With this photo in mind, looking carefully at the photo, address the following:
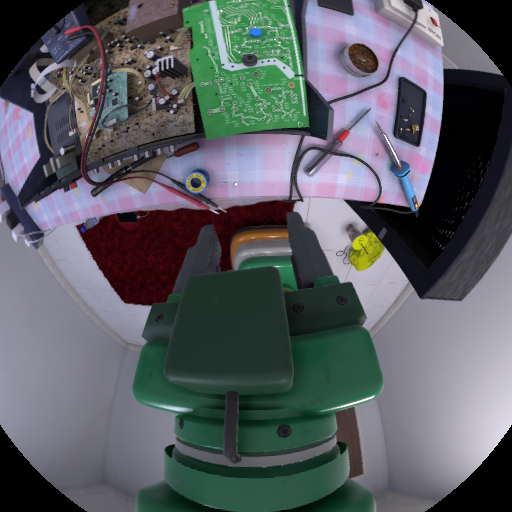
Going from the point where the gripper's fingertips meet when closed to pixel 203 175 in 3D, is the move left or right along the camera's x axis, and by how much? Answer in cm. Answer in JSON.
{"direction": "left", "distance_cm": 7.5}

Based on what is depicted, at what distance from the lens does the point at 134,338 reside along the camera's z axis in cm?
207.0

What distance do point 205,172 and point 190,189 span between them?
0.04m

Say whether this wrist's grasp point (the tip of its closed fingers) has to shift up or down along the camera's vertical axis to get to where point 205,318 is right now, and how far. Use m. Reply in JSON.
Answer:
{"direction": "down", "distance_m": 0.037}

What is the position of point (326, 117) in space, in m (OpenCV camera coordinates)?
(0.061, -0.119, 0.120)

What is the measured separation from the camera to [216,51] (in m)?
0.10

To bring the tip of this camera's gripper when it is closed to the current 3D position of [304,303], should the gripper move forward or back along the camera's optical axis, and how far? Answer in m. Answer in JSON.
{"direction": "back", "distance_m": 0.088}

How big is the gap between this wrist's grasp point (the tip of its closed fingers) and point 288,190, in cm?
17.2

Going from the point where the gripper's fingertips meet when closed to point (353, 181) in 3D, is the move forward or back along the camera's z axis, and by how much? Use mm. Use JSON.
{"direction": "forward", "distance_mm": 121}

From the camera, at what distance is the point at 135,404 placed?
1527mm

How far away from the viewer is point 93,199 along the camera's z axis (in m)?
0.27

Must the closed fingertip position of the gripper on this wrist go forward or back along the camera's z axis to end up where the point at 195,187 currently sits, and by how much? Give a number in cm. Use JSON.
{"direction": "forward", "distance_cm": 10.8}

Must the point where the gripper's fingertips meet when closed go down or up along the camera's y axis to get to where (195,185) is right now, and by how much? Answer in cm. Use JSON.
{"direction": "up", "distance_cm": 9.2}

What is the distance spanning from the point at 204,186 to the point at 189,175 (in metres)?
0.03

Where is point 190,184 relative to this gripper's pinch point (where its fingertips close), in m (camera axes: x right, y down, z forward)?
(-0.097, -0.089, 0.101)

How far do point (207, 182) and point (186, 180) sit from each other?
0.04 m

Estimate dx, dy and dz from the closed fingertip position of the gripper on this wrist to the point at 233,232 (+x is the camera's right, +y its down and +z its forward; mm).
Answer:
(-120, -108, 844)

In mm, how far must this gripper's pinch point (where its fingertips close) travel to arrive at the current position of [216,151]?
174

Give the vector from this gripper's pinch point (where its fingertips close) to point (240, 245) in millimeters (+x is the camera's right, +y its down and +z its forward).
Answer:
(-69, -28, 701)

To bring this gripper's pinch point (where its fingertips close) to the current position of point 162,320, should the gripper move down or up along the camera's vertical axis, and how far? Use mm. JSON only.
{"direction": "down", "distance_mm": 49}
